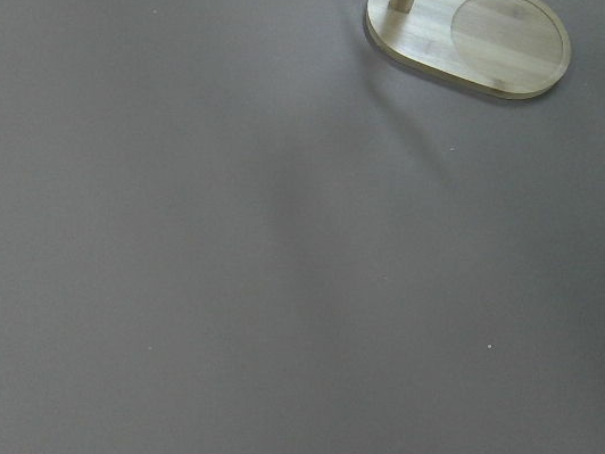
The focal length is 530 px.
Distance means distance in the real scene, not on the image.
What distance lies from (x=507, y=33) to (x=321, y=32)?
196mm

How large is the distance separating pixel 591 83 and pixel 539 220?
0.578 ft

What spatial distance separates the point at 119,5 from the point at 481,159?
389 mm

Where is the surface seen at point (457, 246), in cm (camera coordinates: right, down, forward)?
(14.0, 1.8, 47.8)

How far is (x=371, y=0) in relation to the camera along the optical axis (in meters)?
0.56

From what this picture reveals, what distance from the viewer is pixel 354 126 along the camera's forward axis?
1.680 feet

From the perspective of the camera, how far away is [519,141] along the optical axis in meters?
0.52

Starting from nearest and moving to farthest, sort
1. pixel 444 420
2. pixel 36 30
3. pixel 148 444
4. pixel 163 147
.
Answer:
pixel 148 444
pixel 444 420
pixel 163 147
pixel 36 30

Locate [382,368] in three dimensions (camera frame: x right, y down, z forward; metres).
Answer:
(0.066, 0.116, 0.431)

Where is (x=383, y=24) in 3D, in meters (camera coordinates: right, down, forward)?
(0.083, -0.207, 0.549)

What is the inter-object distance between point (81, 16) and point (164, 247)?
0.847ft

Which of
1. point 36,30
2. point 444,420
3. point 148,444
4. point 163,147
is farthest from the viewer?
point 36,30

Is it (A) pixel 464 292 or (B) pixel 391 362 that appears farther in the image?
(A) pixel 464 292

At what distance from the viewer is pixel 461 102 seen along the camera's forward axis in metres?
0.53

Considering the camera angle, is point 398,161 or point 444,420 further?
point 398,161

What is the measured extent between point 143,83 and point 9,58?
128 millimetres

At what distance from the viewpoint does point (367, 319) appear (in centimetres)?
44.5

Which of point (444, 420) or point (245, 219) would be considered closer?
point (444, 420)

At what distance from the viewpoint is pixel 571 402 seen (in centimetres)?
43.7

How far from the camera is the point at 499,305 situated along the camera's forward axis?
461mm

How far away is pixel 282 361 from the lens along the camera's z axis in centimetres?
42.6

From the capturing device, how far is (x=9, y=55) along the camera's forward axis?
0.50m

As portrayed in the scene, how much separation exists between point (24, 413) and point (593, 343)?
1.537 feet
